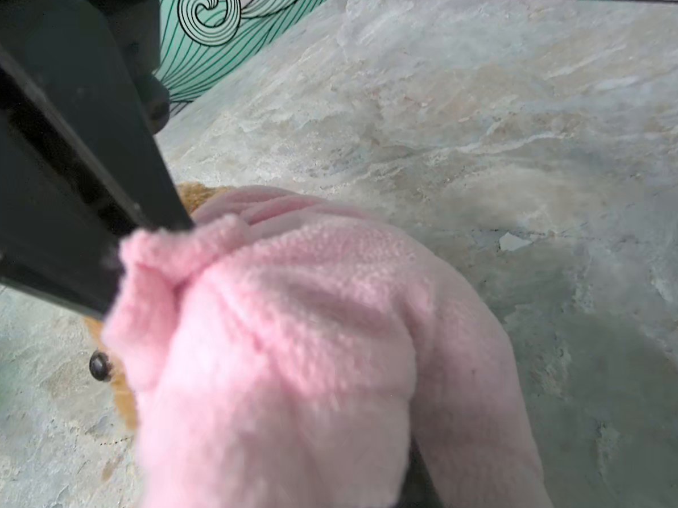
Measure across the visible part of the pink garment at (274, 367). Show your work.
Real size ≈ 8.9 cm
Edge pixels: (124, 367), (515, 367)
Size in the image = 515 - 124 = 391 px
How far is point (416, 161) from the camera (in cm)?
36.3
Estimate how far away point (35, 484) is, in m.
0.28
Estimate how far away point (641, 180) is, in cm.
27.1
